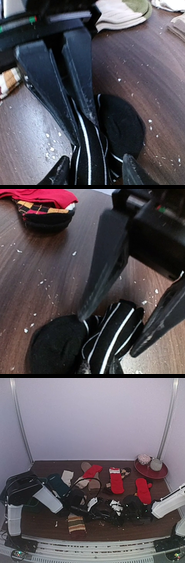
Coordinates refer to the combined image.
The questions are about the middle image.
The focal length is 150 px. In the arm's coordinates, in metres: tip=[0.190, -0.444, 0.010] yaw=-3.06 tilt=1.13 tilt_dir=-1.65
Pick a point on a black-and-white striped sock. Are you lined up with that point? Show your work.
Black-and-white striped sock: at (60, 350)
Where the gripper would land if it went straight down: (100, 364)
Error right in the picture ≈ -0.028 m
Error up in the picture ≈ 0.008 m
Picture right, in the arm's axes = (cos(yaw), sin(yaw)) = (cos(-3.06), sin(-3.06)) = (-0.997, -0.082)
Picture up, in the arm's axes = (-sin(yaw), cos(yaw)) = (0.082, -0.997)
Move = error right * picture right + error up * picture up = -0.028 * (-0.997, -0.082) + 0.008 * (0.082, -0.997) = (0.029, -0.006) m
Goal = tip + move = (0.190, -0.444) + (0.029, -0.006) = (0.219, -0.450) m
Length of the move = sqrt(0.029^2 + (-0.006)^2) = 0.030 m
Lined up (within 0.02 m)? 0.030 >= 0.02, so no
